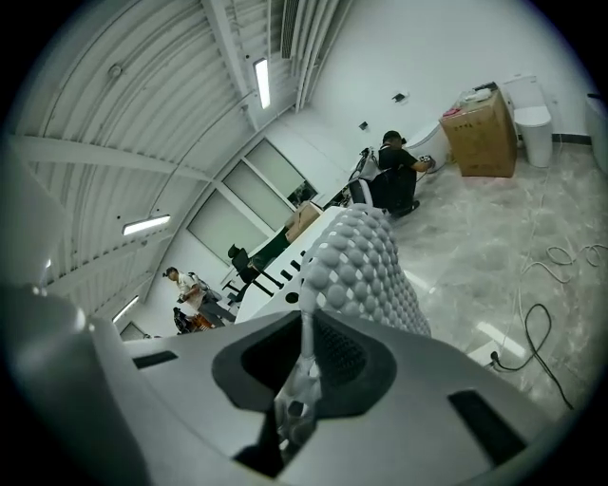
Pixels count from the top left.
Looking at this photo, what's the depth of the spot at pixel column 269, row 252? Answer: 3.36 m
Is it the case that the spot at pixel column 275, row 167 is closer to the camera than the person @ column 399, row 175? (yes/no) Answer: no
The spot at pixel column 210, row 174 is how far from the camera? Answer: 3.10 m
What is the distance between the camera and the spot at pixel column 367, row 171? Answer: 1.16 m
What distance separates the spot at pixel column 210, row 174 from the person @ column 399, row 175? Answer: 4.04 m
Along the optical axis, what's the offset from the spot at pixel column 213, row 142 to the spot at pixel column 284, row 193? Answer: 1.50 m
